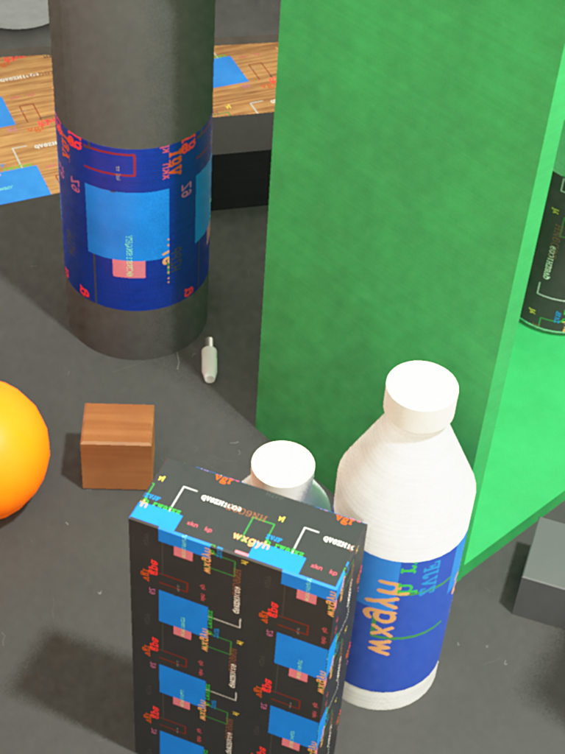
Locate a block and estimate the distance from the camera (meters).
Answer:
(118, 446), 0.779 meters

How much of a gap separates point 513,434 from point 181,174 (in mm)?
243

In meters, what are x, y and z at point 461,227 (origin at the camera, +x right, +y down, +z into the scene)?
(0.078, -0.065, 0.628)

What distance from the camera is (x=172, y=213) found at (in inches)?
31.96

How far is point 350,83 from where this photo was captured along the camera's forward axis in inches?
25.27

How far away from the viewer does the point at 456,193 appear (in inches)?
24.45

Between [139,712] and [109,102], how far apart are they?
31.3 centimetres

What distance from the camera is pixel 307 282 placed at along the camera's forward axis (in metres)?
0.737

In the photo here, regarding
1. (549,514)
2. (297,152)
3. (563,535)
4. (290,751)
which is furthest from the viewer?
(549,514)

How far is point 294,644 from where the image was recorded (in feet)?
1.901

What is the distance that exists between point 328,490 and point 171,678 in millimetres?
208

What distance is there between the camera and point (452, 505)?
0.620 metres

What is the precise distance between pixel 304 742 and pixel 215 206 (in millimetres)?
462

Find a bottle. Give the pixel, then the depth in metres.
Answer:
(405, 535), 0.618 metres

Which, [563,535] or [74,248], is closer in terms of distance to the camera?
[563,535]

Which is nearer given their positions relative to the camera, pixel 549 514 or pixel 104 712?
pixel 104 712

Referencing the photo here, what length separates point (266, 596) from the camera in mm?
566

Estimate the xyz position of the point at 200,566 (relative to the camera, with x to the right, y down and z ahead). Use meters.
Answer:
(-0.032, 0.075, 0.569)

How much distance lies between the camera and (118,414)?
0.793 meters
